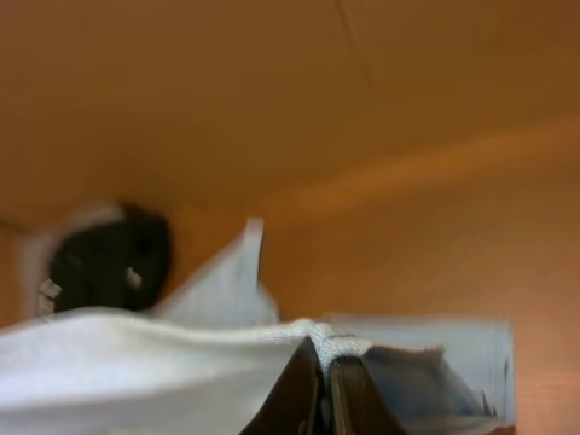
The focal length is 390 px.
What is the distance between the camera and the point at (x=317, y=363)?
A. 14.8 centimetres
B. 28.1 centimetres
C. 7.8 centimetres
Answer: C
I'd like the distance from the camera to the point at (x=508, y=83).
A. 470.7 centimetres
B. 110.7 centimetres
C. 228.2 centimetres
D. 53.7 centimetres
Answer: D
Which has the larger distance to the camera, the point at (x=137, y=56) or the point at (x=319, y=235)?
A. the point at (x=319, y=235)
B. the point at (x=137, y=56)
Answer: A
